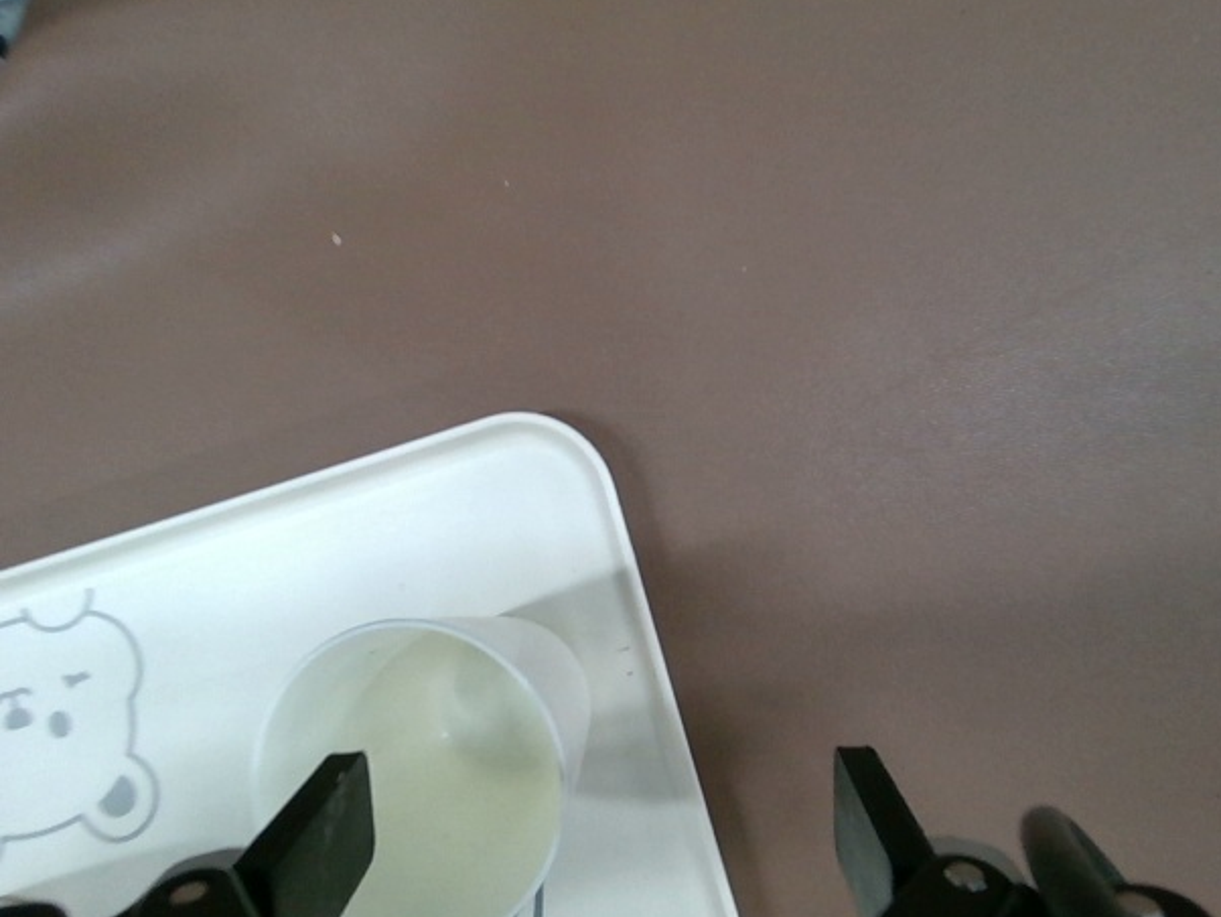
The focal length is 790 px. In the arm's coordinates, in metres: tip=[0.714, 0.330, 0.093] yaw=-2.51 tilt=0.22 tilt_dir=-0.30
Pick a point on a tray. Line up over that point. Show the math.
Tray: pixel (151, 644)
Going straight down, the gripper lands at: (656, 678)
Gap right in the image ≈ -0.182 m
Gap up in the image ≈ 0.009 m
Image right, in the arm's axes = (cos(yaw), sin(yaw)) = (cos(-2.51), sin(-2.51)) = (-0.807, -0.590)
Image up, in the arm's axes = (-sin(yaw), cos(yaw)) = (0.590, -0.807)
Move = gap right × image right + gap up × image up = -0.182 × (-0.807, -0.590) + 0.009 × (0.590, -0.807) = (0.152, 0.100) m
New position = tip + move = (0.714, 0.330) + (0.152, 0.100) = (0.866, 0.430) m
Distance to move = √(0.152² + 0.100²) = 0.182 m
Lined up before moving (within 0.02 m)? 0.182 ≥ 0.02, so no
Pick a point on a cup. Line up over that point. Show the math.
Cup: pixel (467, 711)
Going straight down, the gripper lands at: (656, 678)
Gap right in the image ≈ -0.065 m
Gap up in the image ≈ -0.012 m
Image right, in the arm's axes = (cos(yaw), sin(yaw)) = (cos(-2.51), sin(-2.51)) = (-0.807, -0.590)
Image up, in the arm's axes = (-sin(yaw), cos(yaw)) = (0.590, -0.807)
Move = gap right × image right + gap up × image up = -0.065 × (-0.807, -0.590) + (-0.012) × (0.590, -0.807) = (0.045, 0.048) m
New position = tip + move = (0.714, 0.330) + (0.045, 0.048) = (0.759, 0.378) m
Distance to move = √(0.045² + 0.048²) = 0.066 m
Lined up before moving (within 0.02 m)? 0.066 ≥ 0.02, so no
